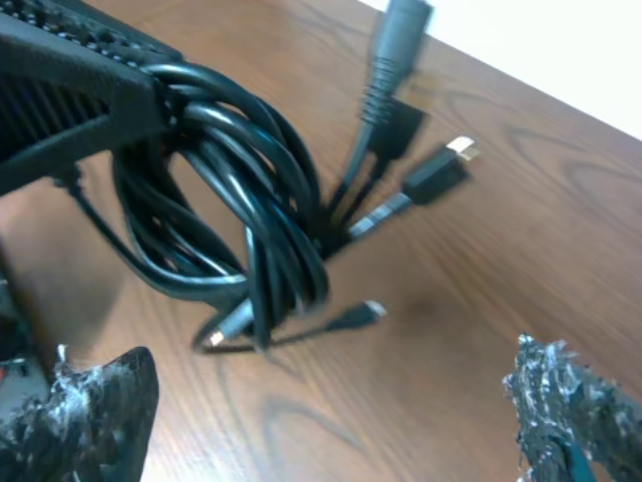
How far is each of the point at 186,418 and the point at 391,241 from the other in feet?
0.965

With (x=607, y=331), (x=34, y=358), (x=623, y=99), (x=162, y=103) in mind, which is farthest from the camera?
(x=623, y=99)

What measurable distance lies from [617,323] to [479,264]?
5.73 inches

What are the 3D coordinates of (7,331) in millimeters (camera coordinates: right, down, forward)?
(-336, 97, 466)

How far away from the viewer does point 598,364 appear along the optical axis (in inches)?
16.37

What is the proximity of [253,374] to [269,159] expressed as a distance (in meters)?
0.363

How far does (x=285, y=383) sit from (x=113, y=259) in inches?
11.15

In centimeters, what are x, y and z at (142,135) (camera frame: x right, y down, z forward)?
(-5.3, -3.1, 12.8)

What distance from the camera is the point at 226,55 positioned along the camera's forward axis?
0.786 m

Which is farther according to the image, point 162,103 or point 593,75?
point 593,75

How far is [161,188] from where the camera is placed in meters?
0.162

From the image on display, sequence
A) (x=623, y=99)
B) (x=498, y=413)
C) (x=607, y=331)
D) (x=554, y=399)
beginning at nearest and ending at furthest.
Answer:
(x=554, y=399) < (x=498, y=413) < (x=607, y=331) < (x=623, y=99)

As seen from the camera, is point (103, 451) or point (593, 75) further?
point (593, 75)

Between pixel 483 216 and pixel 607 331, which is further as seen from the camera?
pixel 483 216

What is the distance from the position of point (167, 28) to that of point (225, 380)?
73.1 centimetres

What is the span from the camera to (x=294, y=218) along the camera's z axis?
0.465 ft

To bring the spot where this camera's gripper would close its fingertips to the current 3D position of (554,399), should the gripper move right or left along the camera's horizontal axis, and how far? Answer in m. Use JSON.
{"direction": "right", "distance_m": 0.044}

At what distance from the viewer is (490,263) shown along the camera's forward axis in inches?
19.32

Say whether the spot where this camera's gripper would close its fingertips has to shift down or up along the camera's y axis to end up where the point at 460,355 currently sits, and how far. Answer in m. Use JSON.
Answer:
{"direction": "down", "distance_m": 0.081}

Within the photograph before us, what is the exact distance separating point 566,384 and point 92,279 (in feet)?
1.859

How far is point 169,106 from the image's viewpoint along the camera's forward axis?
0.411ft

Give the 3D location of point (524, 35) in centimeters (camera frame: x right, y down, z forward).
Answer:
(29.1, -29.3, 60.9)

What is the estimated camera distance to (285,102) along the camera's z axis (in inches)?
27.20

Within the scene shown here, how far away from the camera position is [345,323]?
470mm

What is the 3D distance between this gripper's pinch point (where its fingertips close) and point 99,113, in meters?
0.100

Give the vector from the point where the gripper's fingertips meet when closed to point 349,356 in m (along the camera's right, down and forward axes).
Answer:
(0.029, 0.085, 0.353)

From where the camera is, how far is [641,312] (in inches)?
17.26
